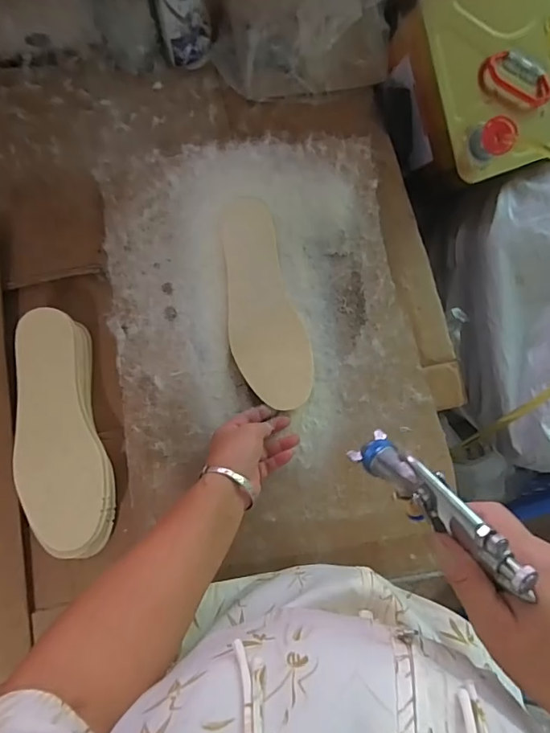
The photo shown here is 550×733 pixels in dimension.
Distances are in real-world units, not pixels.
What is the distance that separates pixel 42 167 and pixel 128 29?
0.703 ft

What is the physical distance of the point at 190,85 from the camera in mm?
666

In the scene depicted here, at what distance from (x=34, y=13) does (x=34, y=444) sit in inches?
21.24

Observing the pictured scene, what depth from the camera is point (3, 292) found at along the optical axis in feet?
1.87

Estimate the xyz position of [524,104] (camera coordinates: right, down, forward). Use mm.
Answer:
(330, -347, 611)

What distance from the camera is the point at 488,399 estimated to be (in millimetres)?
653

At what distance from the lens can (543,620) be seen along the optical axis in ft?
0.81

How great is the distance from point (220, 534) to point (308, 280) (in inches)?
12.78

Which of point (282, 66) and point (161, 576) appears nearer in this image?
point (161, 576)

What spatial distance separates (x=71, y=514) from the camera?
20.05 inches

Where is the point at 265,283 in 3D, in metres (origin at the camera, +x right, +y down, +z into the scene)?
(-0.012, -0.104, 0.580)

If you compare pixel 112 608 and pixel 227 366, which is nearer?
pixel 112 608

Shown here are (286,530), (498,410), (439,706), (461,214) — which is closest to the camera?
(439,706)

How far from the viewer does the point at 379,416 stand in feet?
1.84

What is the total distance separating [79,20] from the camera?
60.8 cm

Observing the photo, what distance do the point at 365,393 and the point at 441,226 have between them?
396mm

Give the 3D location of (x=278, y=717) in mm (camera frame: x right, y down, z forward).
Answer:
(2, 165, 217)

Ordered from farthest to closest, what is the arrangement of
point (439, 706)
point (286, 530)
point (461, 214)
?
point (461, 214) → point (286, 530) → point (439, 706)

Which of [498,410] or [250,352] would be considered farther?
[498,410]

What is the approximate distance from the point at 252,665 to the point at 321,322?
405 mm

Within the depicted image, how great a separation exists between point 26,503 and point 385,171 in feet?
2.01

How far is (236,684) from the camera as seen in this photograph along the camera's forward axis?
0.23 meters

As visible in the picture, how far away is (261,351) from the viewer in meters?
0.57
